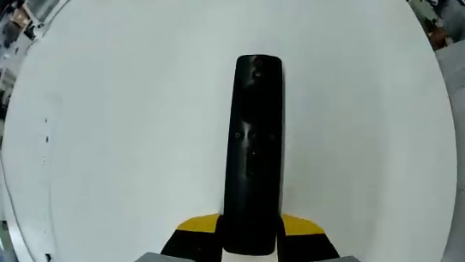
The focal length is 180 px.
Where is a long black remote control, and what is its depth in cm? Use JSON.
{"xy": [250, 217], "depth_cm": 10.1}
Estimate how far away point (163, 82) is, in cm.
14.5
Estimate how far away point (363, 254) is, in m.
0.109
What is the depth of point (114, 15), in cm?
17.6
